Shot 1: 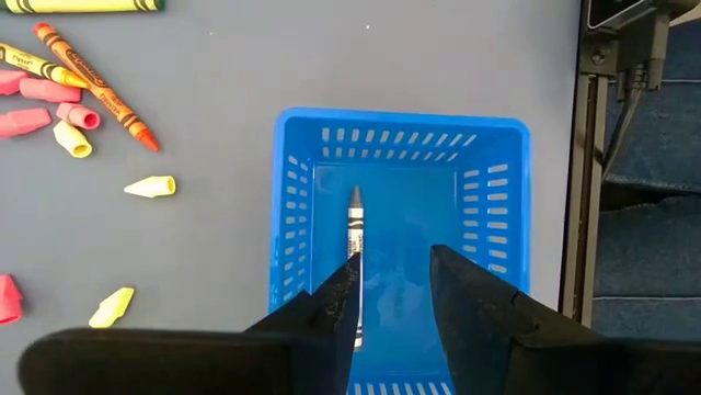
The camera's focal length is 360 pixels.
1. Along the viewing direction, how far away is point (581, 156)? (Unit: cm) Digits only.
22.2
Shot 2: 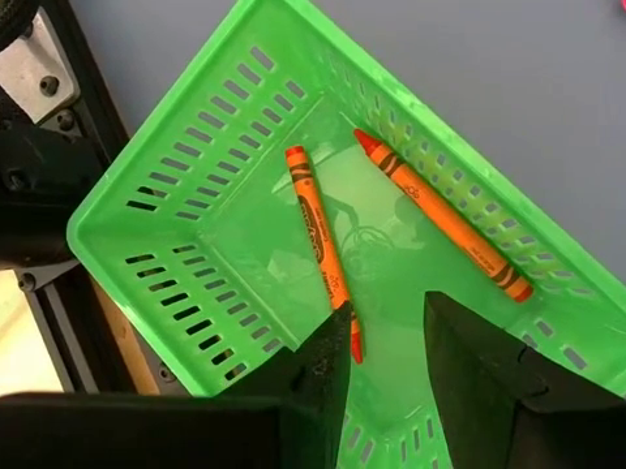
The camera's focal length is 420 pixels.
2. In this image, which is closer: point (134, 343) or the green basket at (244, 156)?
green basket at (244, 156)
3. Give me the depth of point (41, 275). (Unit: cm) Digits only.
19.6
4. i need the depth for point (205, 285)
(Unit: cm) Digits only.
17.7
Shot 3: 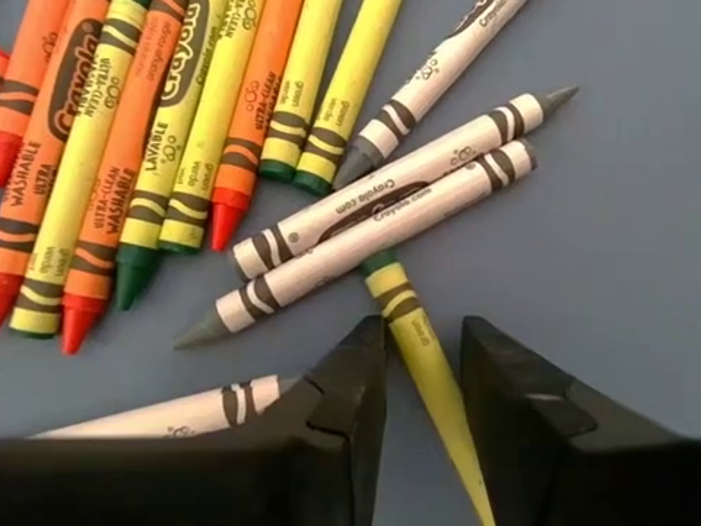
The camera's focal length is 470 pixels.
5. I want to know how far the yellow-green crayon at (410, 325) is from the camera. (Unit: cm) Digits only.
10.5
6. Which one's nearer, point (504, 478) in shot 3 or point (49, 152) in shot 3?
point (504, 478) in shot 3
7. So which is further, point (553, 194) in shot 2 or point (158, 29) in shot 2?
point (158, 29) in shot 2
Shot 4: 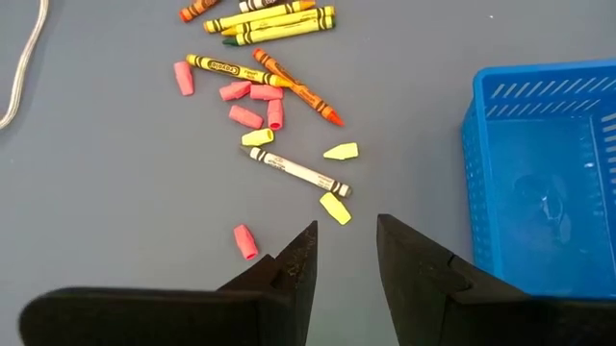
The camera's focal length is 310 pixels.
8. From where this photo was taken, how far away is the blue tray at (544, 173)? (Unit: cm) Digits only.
21.5
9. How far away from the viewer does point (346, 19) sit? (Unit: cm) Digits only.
24.8
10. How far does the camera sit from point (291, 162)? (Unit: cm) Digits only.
23.0
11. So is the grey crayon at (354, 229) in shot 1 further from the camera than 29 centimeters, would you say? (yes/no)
No.
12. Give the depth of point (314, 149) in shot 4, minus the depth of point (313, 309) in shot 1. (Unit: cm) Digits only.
17.0
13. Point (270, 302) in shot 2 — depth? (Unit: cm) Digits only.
18.9
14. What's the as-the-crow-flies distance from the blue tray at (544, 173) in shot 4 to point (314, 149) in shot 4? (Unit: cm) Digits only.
16.2
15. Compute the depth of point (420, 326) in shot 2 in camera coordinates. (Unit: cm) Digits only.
17.0
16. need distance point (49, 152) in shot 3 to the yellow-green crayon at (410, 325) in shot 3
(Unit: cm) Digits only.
8.8
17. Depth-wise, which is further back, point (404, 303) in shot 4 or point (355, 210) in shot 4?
point (355, 210) in shot 4
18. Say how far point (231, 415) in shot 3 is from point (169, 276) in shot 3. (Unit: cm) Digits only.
3.4
